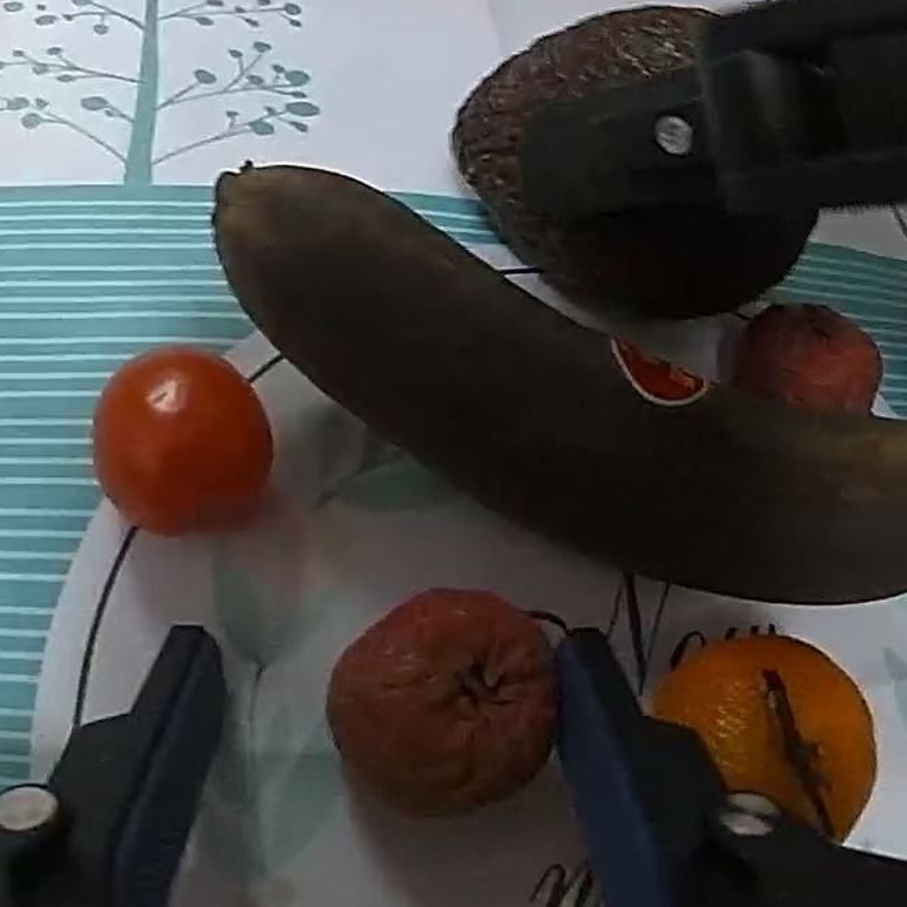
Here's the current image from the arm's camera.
Prompt: Compared with panning left, does panning the camera right carry less or more chance of the cherry tomato seen at (176, 433) blocking the middle of the view?
Options: more | less
Response: less

Prompt: What sign is the orange seen at (734, 687)'s horizontal offset from centre if leftward counts as positive, positive or negative?
Options: negative | positive
Response: negative

Prompt: Tapping the wrinkled brown fruit seen at (444, 694) on its left side as the camera sees it: will that move the wrinkled brown fruit seen at (444, 694) away from the cherry tomato seen at (176, 433)?
Options: no | yes
Response: yes

Prompt: Moving leftward in the image from the orange seen at (734, 687), is the gripper heading away from or toward the wrinkled brown fruit seen at (444, 694)?
Options: away from | toward
Response: toward

